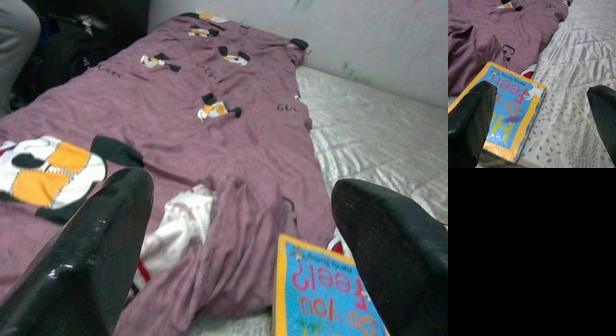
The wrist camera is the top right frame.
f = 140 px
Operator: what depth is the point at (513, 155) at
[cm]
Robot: 27 centimeters
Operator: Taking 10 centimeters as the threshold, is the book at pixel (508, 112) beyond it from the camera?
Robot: yes
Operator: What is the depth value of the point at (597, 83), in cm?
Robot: 43 centimeters
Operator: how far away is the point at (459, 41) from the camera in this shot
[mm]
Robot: 331 millimeters
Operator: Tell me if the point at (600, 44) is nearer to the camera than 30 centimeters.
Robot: no
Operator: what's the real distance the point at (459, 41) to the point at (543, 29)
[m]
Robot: 0.31 meters
